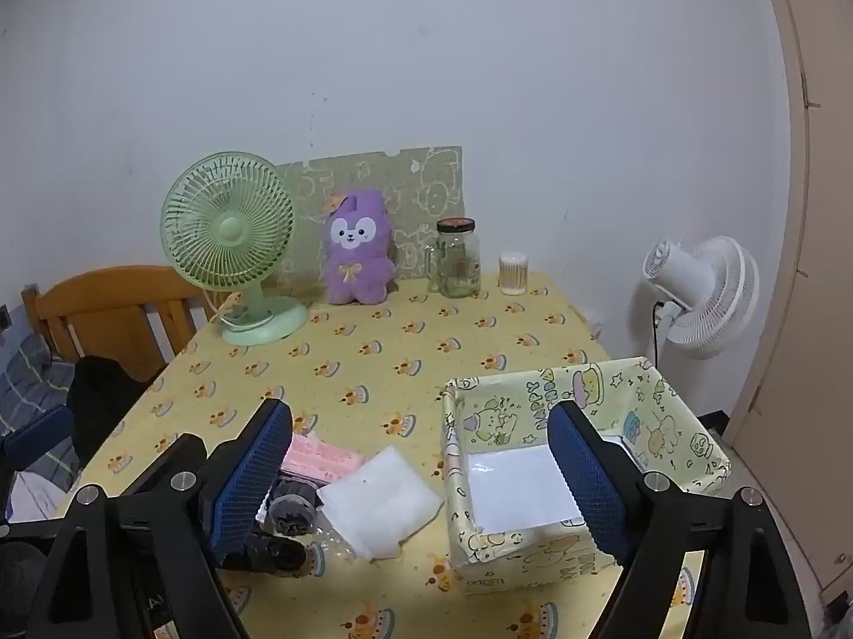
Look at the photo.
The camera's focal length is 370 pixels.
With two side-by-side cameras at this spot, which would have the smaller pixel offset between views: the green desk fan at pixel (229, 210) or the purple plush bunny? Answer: the purple plush bunny
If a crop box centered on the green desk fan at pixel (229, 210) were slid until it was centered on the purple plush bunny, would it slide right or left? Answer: right
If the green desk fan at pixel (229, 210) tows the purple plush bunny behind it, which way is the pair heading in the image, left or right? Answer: left
